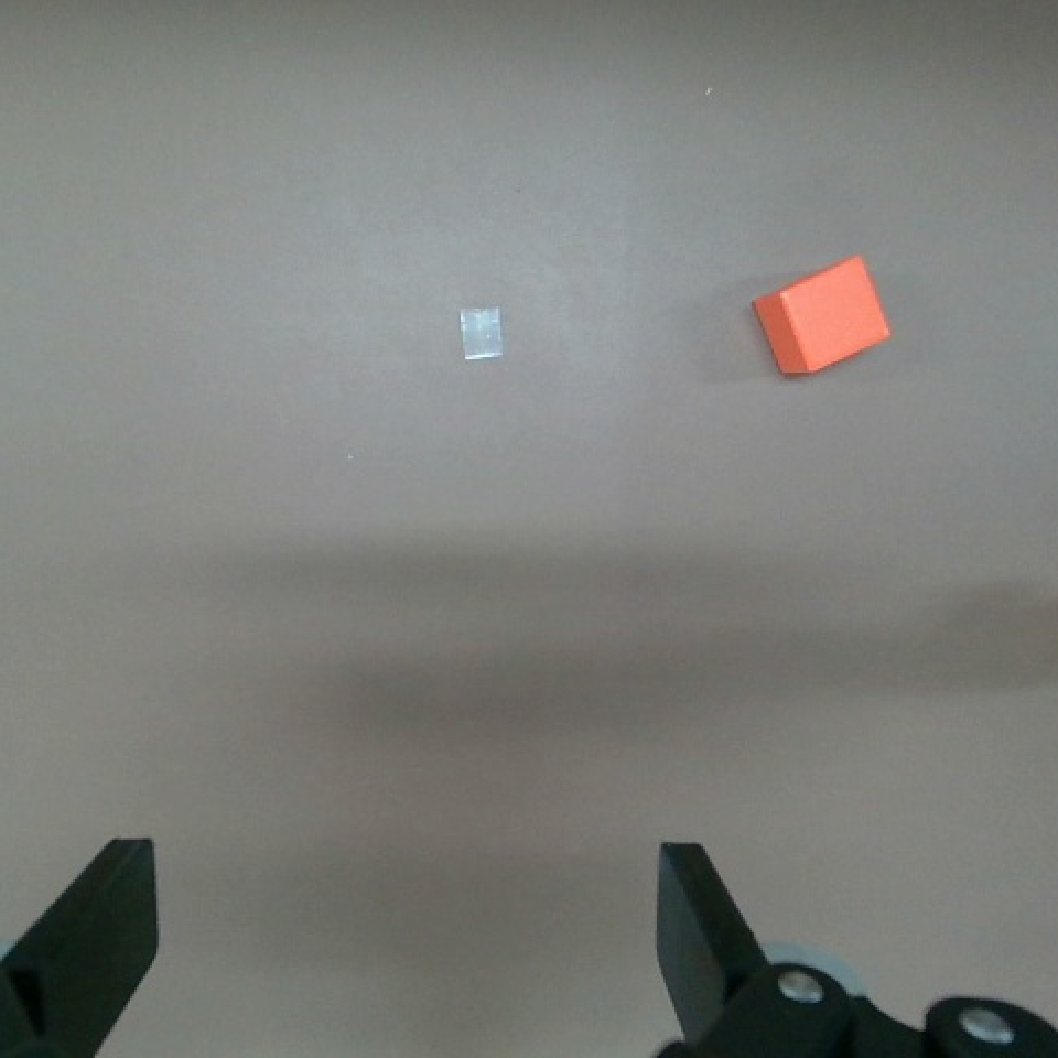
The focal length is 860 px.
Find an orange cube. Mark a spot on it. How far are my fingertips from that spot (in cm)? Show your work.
Where the fingertips would meet: pixel (409, 861), depth ≈ 16.4 cm
Orange cube: pixel (825, 318), depth ≈ 47.5 cm
Forward = object depth - fingertip depth = 47.5 - 16.4 = 31.1 cm
Right of the fingertips ≈ 21.3 cm
Down from the fingertips ≈ -18.5 cm
Straight-line distance = sqrt(forward^2 + right^2 + down^2) = sqrt(31.1^2 + 21.3^2 + (-18.5)^2) = 42.0 cm
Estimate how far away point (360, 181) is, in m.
0.52
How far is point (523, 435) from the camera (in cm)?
53.8
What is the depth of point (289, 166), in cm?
51.5
